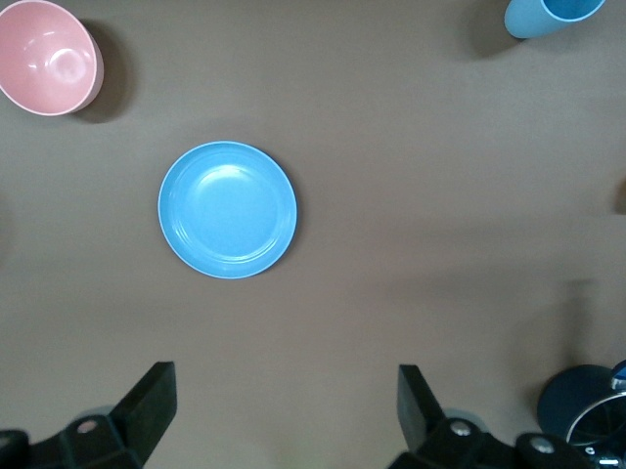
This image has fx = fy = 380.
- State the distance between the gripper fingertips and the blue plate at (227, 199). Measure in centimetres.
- Approx. 42.2 centimetres.
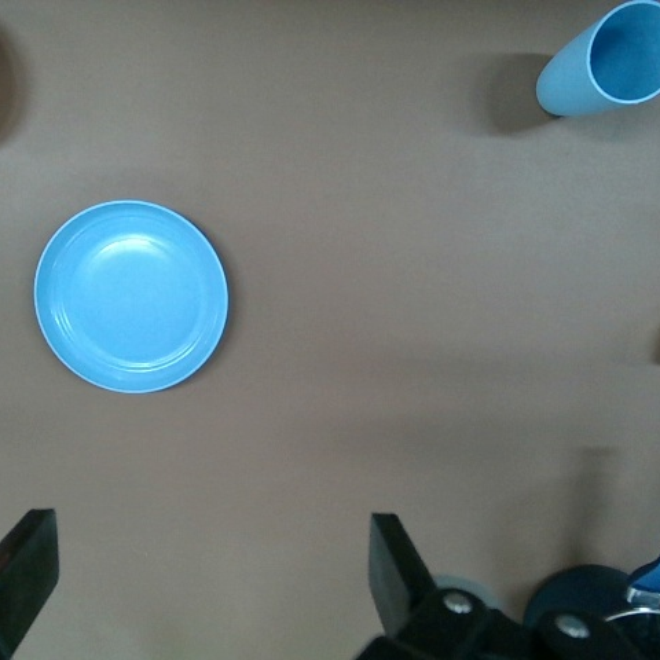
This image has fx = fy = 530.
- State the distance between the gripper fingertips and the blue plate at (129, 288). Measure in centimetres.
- Approx. 42.6 centimetres.
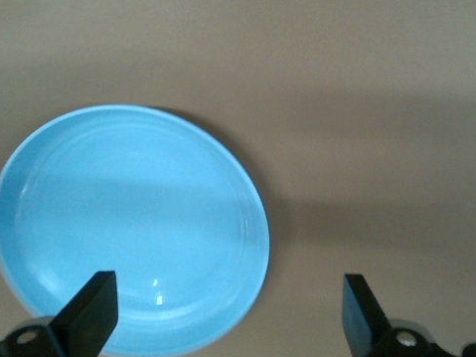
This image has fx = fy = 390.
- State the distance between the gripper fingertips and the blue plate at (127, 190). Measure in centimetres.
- Approx. 14.8 centimetres.
